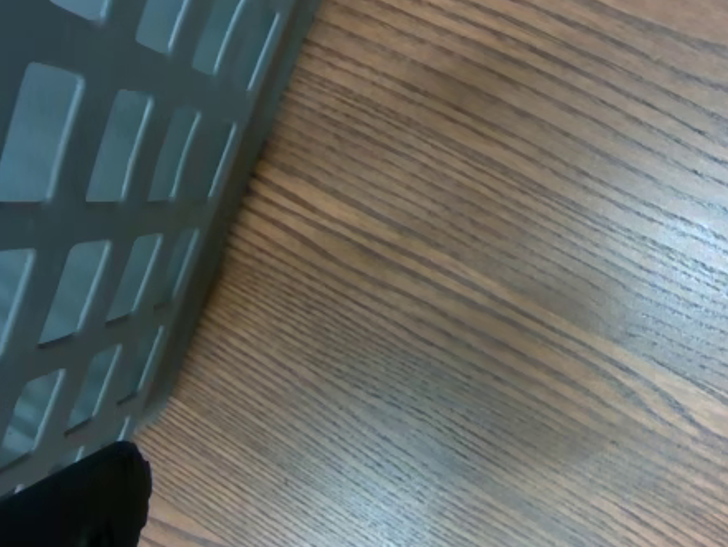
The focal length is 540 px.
tool-frame up/down offset to the grey plastic basket at (91, 91)	Up 60 mm
the grey plastic basket at (91, 91) left/right of gripper	Left
TCP to the grey plastic basket at (91, 91) along tool axis	43 mm
